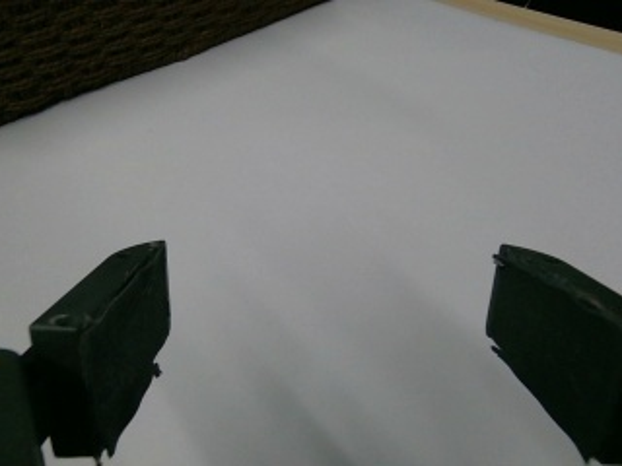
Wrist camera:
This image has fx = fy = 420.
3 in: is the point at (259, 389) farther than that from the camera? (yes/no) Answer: yes
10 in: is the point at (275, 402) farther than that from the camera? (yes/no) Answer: no
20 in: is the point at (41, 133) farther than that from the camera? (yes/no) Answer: no
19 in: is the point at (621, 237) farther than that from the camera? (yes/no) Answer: no
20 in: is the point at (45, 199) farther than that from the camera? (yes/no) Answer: no
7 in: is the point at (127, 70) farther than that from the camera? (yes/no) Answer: yes
